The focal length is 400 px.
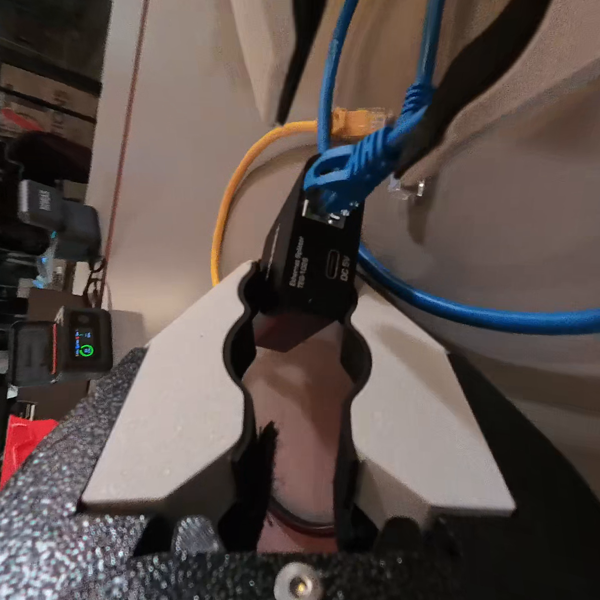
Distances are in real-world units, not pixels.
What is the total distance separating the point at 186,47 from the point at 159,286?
20.6 centimetres

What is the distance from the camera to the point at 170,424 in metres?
0.075

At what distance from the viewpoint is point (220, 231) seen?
263 mm

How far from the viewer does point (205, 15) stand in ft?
1.064

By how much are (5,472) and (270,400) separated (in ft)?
0.649

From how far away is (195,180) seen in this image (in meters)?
0.312

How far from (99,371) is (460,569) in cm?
44.5

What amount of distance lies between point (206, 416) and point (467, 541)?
48mm

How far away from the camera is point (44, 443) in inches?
2.76

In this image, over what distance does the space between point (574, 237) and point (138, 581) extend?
12.9 centimetres

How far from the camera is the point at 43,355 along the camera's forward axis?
1.460 feet

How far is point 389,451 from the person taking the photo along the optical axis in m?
0.071

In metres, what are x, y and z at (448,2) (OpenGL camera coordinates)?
(0.055, 0.110, -0.153)

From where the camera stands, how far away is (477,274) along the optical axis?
0.134 meters

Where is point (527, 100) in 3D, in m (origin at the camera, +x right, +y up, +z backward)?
(0.036, 0.031, -0.064)

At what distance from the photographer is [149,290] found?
14.57 inches

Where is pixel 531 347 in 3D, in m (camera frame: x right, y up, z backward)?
(0.069, -0.015, -0.120)
